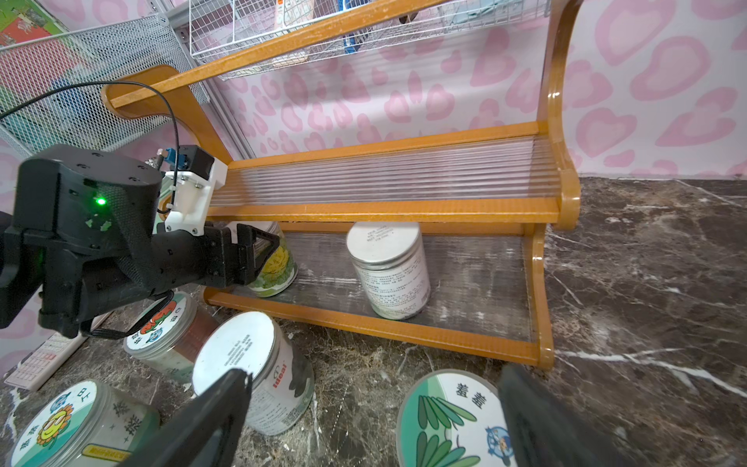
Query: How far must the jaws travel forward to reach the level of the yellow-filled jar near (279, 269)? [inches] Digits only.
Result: 10.7
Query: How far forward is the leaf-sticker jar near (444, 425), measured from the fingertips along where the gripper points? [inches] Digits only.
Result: 1.8
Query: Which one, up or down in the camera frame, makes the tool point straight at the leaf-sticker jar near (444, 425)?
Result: down
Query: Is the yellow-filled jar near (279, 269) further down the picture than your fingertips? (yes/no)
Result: No.
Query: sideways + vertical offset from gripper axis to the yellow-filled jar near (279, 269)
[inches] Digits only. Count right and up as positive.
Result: -5.6, -5.3
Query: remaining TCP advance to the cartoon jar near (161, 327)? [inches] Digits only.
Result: 7.1
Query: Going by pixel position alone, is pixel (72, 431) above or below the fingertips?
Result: Below.
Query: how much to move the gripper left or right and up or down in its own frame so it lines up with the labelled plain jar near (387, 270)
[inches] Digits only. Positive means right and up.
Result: 0.6, -2.6
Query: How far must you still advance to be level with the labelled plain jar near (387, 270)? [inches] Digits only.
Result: 6.6
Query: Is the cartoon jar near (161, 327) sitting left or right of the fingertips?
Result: left
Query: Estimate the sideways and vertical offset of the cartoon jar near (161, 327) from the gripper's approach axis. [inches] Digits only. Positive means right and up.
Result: -10.4, -6.1
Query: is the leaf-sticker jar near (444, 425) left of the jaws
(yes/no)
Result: No.
